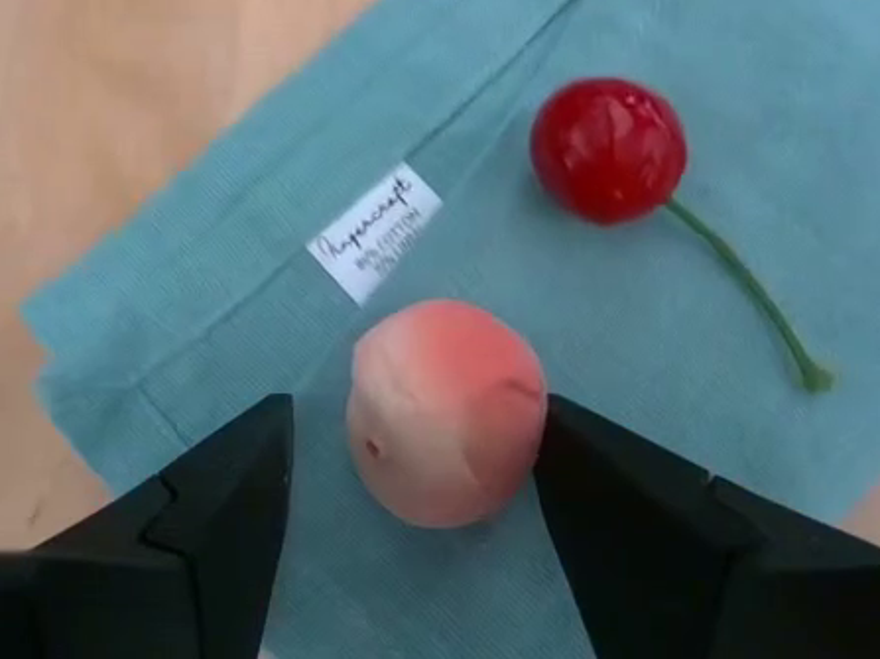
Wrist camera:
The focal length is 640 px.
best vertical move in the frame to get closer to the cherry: up
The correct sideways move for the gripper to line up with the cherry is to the right.
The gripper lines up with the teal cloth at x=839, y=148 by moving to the right.
